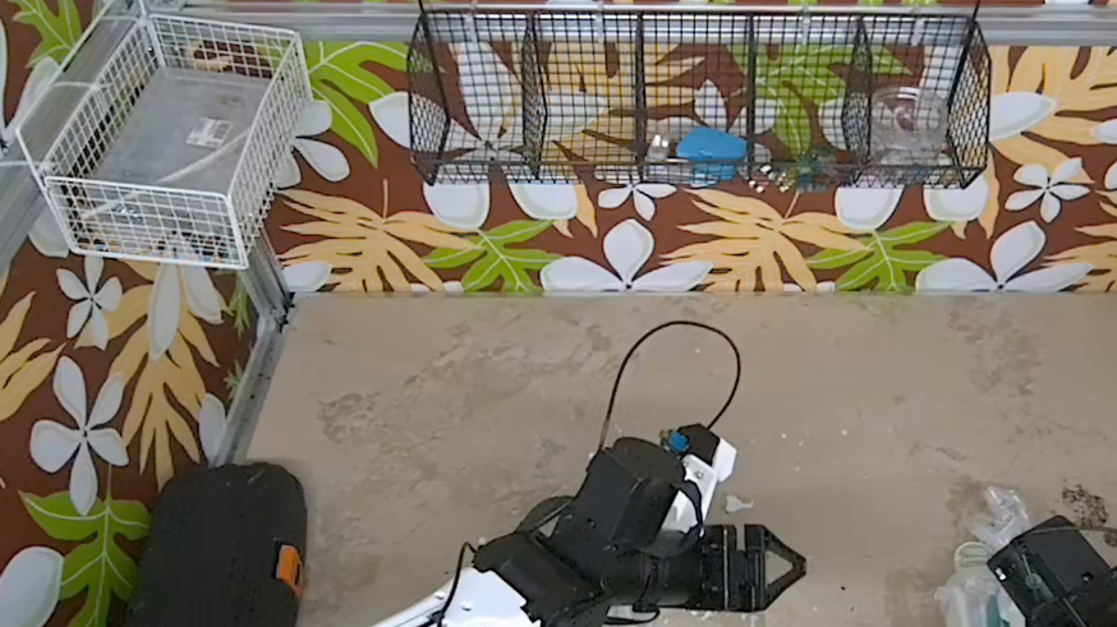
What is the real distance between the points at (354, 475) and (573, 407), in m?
0.259
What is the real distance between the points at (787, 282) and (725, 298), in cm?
8.8
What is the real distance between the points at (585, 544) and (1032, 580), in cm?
30.7
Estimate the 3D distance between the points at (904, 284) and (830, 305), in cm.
11.5
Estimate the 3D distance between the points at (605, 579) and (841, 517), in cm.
44.3
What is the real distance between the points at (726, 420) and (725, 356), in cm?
5.2
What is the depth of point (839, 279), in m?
1.261
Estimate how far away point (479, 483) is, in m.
1.053
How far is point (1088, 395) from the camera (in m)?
1.147
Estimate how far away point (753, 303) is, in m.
1.238
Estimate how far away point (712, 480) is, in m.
0.757
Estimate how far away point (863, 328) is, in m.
1.219
